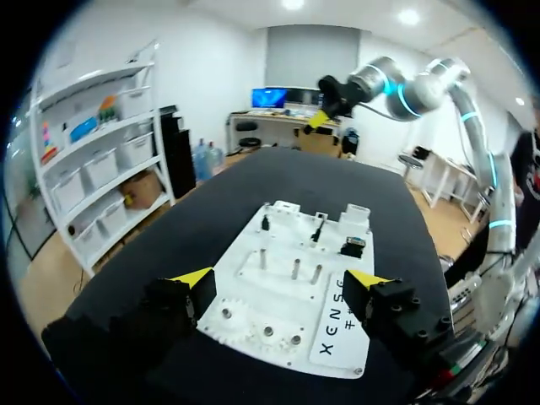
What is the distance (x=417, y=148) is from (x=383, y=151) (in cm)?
111.6

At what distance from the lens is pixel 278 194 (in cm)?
47.2

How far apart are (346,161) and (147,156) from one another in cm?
141.4

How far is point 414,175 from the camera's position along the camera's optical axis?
2395 mm

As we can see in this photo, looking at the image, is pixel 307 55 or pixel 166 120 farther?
pixel 307 55

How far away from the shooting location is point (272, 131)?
292.8cm

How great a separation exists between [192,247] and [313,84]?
10.545 feet

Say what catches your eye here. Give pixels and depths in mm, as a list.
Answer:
- gear block (268, 329): 150 mm
- board (253, 291): 227 mm

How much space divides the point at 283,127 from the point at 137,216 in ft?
8.375

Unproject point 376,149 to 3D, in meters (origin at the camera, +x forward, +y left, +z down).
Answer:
(2.628, -1.701, -0.976)

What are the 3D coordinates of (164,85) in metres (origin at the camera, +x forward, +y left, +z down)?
(1.316, 1.259, -1.330)

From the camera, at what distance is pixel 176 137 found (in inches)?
55.27

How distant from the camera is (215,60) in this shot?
67.89 inches

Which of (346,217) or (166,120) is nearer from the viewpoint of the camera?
(346,217)

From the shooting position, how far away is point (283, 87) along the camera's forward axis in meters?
2.729

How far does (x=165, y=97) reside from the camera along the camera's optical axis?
4.624ft

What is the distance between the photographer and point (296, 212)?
0.367m

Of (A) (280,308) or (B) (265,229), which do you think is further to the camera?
(B) (265,229)
